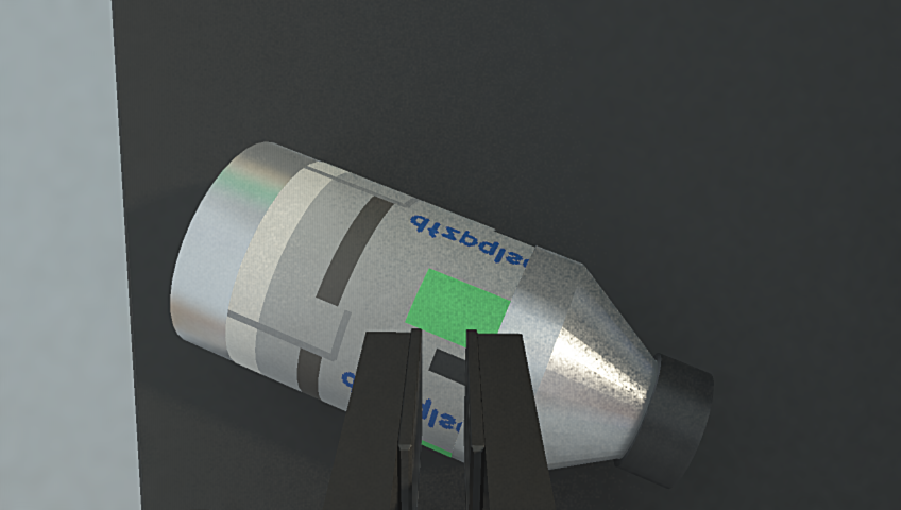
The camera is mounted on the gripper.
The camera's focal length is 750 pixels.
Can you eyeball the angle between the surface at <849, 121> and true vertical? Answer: 90°
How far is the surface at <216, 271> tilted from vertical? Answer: 77°
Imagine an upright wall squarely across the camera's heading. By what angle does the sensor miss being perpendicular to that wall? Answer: 9°
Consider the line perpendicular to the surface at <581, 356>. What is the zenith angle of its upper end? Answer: 36°
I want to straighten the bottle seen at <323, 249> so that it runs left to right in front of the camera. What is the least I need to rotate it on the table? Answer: 22°
